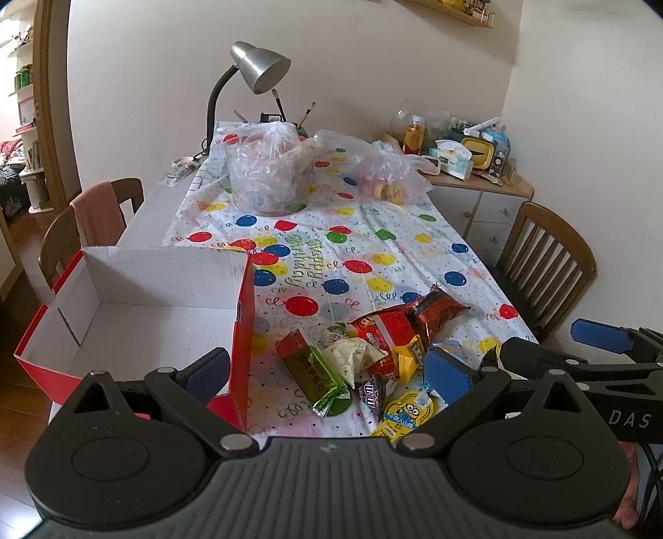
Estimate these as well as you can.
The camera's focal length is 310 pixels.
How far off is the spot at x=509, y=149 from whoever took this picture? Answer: around 117.9 cm
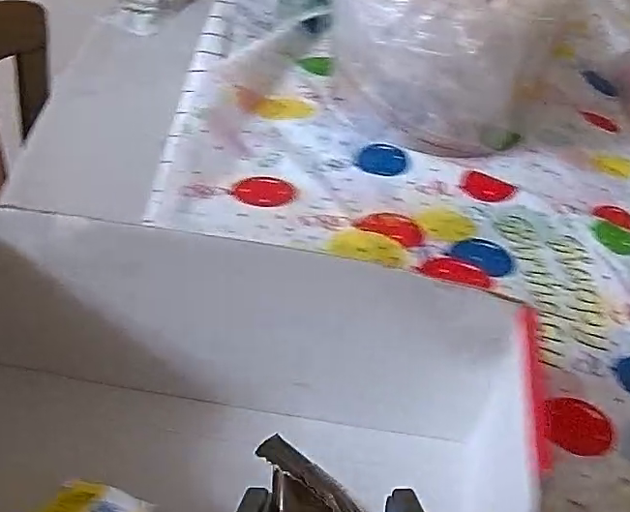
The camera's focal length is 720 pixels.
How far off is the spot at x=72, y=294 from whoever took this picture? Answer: around 34.7 cm
